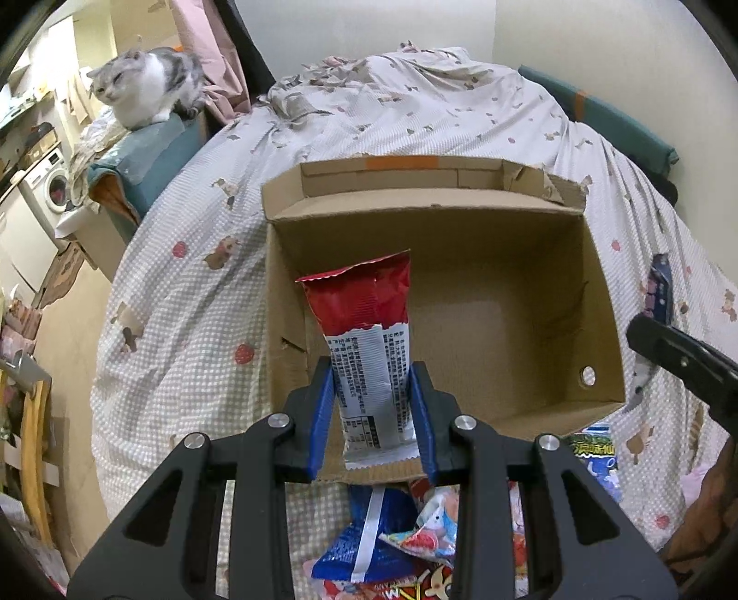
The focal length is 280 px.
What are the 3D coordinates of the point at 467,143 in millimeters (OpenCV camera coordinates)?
(214, -336, 537)

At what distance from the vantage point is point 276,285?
19.3 centimetres

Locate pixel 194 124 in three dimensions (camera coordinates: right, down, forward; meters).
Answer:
(-0.419, -0.408, 0.491)

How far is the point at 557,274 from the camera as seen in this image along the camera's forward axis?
25.4cm

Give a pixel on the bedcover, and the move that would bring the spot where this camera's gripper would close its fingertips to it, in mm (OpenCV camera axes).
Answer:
[185, 277], offset (-234, -58, 174)

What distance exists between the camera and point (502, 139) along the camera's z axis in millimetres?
552

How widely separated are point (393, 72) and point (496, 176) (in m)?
0.82

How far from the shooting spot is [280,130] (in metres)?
0.69

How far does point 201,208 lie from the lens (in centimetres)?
36.0

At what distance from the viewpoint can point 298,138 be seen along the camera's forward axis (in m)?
0.62

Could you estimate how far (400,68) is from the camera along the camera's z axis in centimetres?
83.5

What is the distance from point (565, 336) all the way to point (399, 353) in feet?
0.78

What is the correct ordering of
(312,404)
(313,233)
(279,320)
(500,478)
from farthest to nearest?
(313,233) > (279,320) > (312,404) > (500,478)

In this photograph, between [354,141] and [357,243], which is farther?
[354,141]

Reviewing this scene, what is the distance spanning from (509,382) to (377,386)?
20.4cm

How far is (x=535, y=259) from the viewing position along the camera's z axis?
11.15 inches

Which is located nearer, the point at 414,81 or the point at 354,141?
the point at 354,141

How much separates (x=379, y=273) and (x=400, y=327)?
0.02 meters
